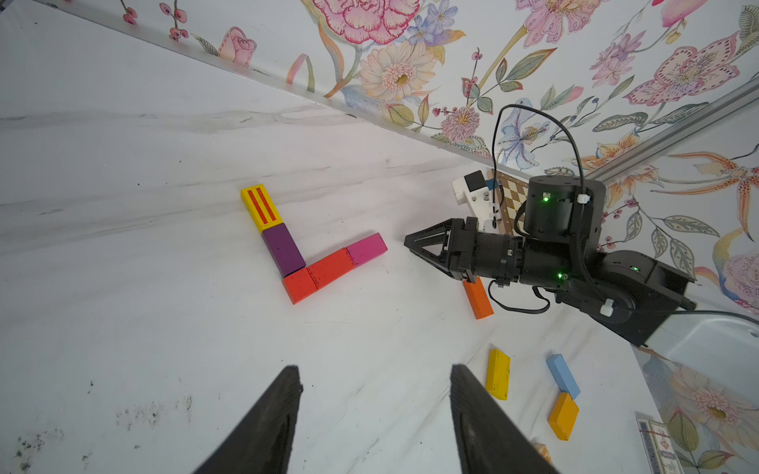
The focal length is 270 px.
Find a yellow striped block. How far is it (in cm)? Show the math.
Location: (265, 214)
Edges: (251, 187), (271, 227)
Span in the image = sqrt((271 - 251)^2 + (227 - 187)^2) = 45 px
Physical span ≈ 5.5 cm
Depth = focal length * physical span / span in the image = 270 * 5.5 / 45 = 33.0 cm
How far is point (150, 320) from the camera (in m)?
0.254
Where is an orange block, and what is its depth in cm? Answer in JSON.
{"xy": [478, 295], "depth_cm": 43.3}
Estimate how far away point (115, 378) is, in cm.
22.9
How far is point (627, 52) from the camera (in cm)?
48.6
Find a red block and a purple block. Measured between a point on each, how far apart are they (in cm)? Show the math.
Red block: at (336, 264), depth ≈ 34.7 cm
Purple block: at (288, 259), depth ≈ 32.2 cm
Gap across the image ≈ 5.4 cm
Depth gap = 34.7 - 32.2 = 2.5 cm
Total distance = sqrt(gap across the image^2 + depth gap^2) = sqrt(5.4^2 + 2.5^2) = 6.0 cm
